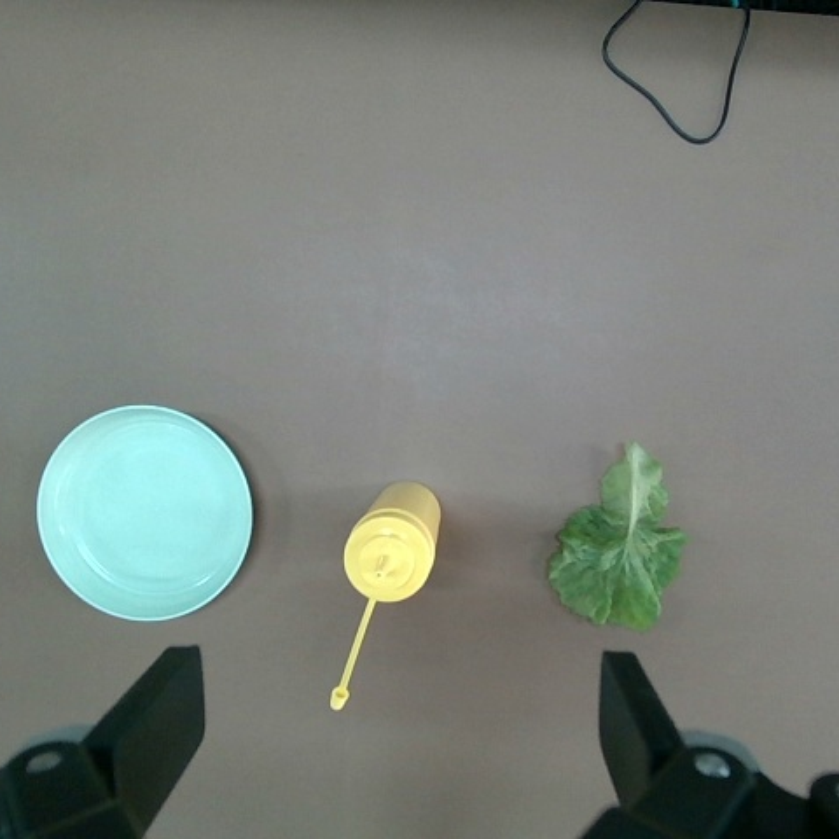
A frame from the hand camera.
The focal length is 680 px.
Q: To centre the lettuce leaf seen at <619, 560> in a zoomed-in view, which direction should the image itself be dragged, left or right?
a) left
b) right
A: a
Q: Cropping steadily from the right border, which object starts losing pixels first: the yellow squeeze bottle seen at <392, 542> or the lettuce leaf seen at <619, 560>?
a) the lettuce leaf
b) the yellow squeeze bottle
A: a
